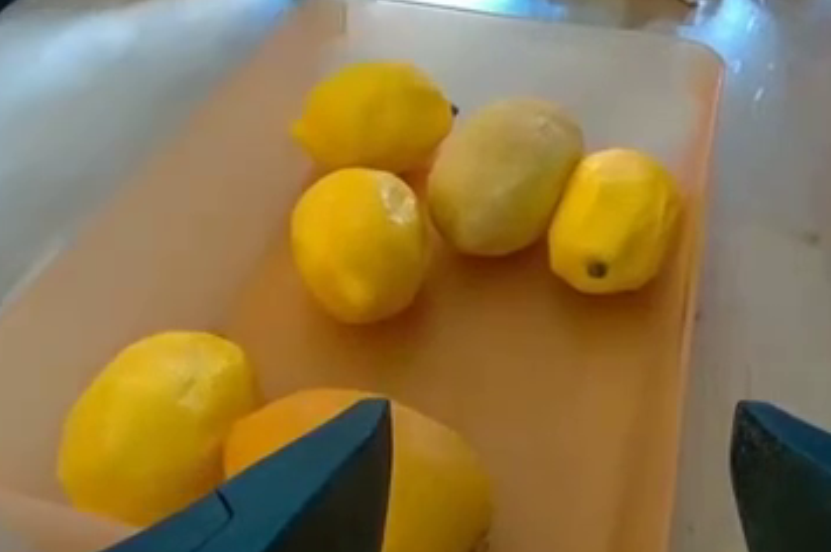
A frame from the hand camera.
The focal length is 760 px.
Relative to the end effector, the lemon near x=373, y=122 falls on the left.
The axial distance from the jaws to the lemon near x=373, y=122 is 0.228 m.
